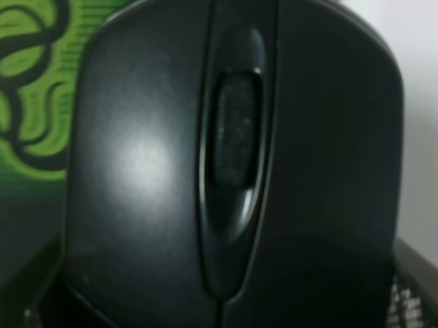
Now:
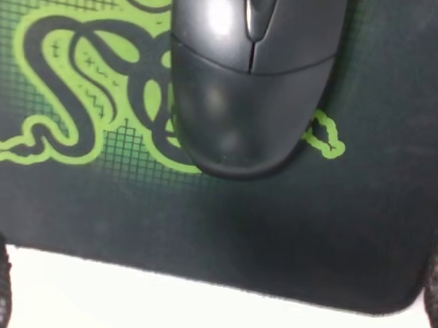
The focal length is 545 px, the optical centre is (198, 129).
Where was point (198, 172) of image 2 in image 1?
[63, 175]
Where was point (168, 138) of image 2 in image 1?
[27, 147]
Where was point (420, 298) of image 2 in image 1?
hidden
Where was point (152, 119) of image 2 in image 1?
[5, 130]
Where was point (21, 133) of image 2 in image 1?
out of view
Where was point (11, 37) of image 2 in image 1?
out of view
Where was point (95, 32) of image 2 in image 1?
out of view
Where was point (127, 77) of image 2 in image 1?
out of view
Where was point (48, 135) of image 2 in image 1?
out of view
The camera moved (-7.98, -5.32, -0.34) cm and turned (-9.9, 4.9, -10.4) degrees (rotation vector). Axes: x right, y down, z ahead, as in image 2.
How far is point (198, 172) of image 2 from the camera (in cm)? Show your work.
Match in image 1: (63, 175)
Lens distortion: small
Corrected for the turn = (63, 175) rotated by (9.9, -4.9, 10.4) degrees = (14, 51)
Disparity in x = 14 − 198 = -184 px
Pixels from centre = 14 − 198 = -184 px
Depth = (focal length × move right − pixels from centre × move ahead) ÷ disparity = (545 × (-7.98) − (-184) × (-0.34)) ÷ (-184) = (-4349.1 − 62.56) ÷ (-184) = -4411.66 ÷ (-184) = 24.0 cm
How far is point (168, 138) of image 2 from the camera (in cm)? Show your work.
Match in image 1: (27, 147)
Lens distortion: small
Corrected for the turn = (27, 147) rotated by (9.9, -4.9, 10.4) degrees = (-20, 15)
Disparity in x = -20 − 168 = -188 px
Pixels from centre = -20 − 198 = -218 px
Depth = (focal length × move right − pixels from centre × move ahead) ÷ disparity = (545 × (-7.98) − (-218) × (-0.34)) ÷ (-188) = (-4349.1 − 74.12) ÷ (-188) = -4423.22 ÷ (-188) = 23.5 cm
